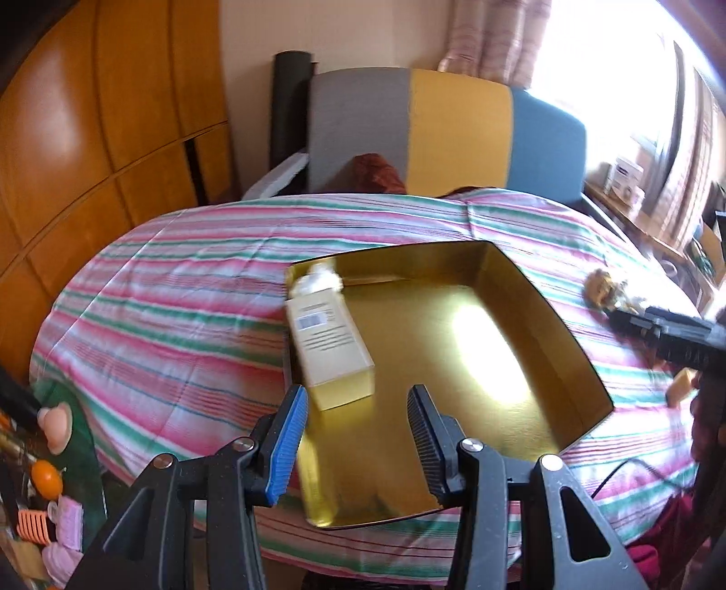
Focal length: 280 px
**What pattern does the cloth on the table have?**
The tablecloth has multicoloured stripes, including pink, green and white.

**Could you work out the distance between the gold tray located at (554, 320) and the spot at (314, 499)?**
28.6 centimeters

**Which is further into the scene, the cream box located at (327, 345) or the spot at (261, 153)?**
The spot at (261, 153)

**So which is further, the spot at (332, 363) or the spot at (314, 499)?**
The spot at (332, 363)

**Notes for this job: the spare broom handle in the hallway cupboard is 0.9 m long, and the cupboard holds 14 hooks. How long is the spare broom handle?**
0.9 m

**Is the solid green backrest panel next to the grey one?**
No, the panel next to the grey one is yellow.

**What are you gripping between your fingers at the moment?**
Nothing; the gripper fingers look empty.

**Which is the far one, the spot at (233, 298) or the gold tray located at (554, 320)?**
The spot at (233, 298)

